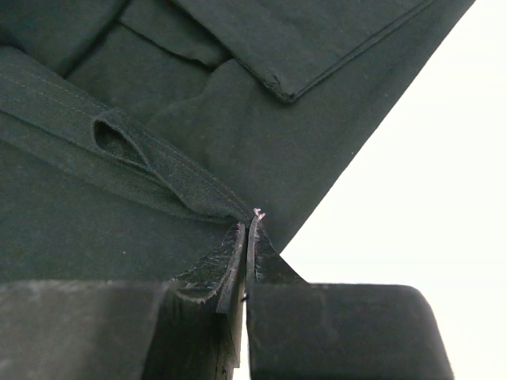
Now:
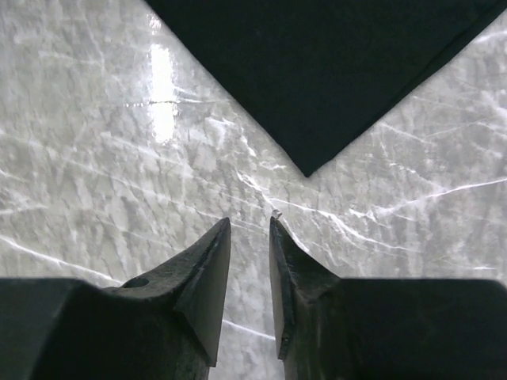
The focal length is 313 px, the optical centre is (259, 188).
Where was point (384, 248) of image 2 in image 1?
out of view
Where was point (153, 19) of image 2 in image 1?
out of view
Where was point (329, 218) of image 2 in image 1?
out of view
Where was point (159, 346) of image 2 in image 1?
on the gripper
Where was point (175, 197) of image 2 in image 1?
out of view
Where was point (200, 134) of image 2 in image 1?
out of view
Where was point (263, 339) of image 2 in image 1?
out of view
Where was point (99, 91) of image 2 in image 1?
out of view
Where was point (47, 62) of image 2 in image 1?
out of view
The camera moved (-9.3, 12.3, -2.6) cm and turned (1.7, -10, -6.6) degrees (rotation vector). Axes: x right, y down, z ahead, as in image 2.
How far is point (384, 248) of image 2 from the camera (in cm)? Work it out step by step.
Same point in image 1: out of view, so can't triangulate
Depth by eye ≈ 23.9 cm
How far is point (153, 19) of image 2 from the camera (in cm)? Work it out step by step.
Same point in image 1: out of view, so can't triangulate
Depth by eye ≈ 23.6 cm
